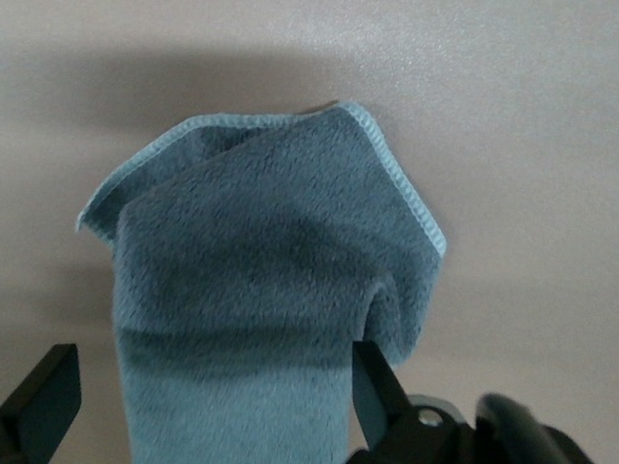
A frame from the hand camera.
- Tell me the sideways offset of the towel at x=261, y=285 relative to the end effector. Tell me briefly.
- From here, 16 mm to the right.
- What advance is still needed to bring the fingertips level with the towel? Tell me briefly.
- 8 mm in the pointing direction.
